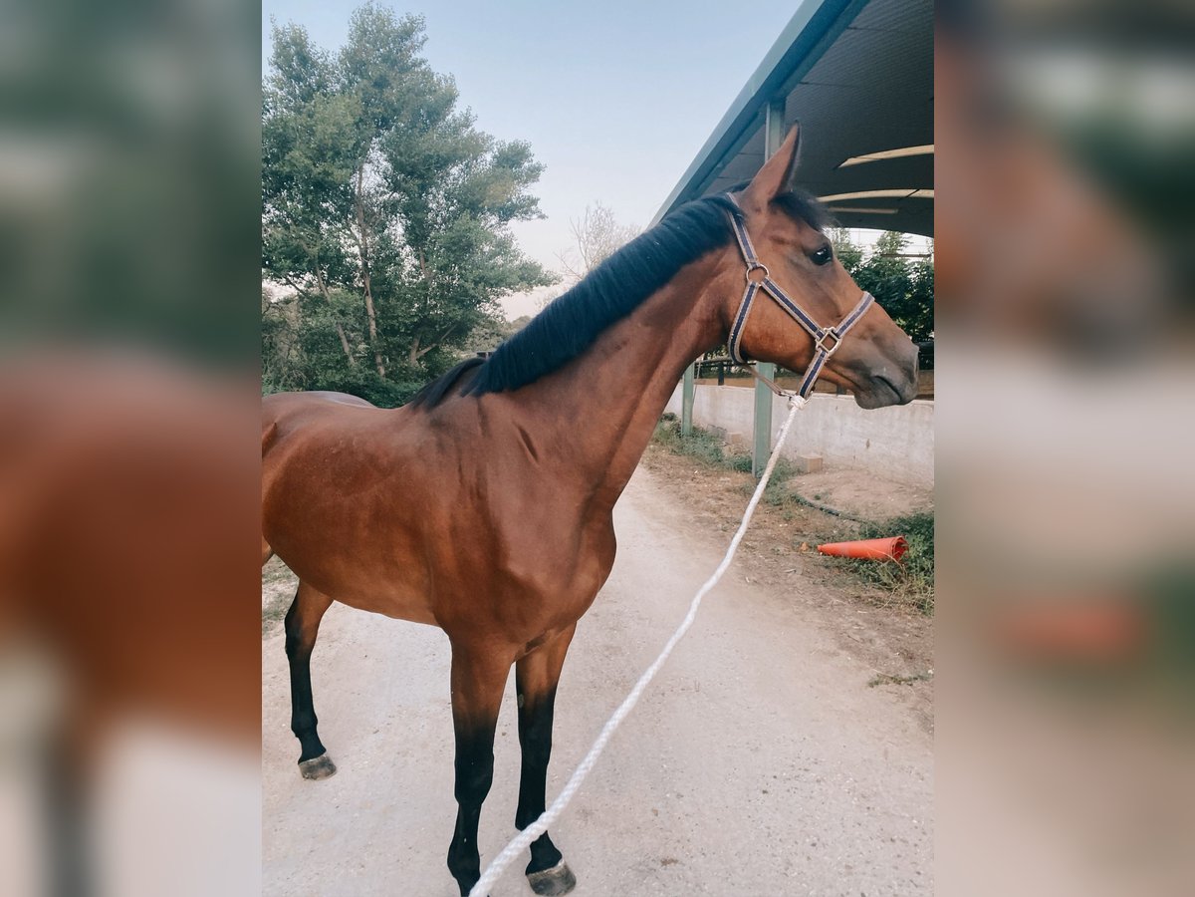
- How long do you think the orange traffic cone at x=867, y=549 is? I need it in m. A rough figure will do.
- ~0.4 m
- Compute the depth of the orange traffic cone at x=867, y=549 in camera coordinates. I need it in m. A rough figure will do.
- ~3.3 m
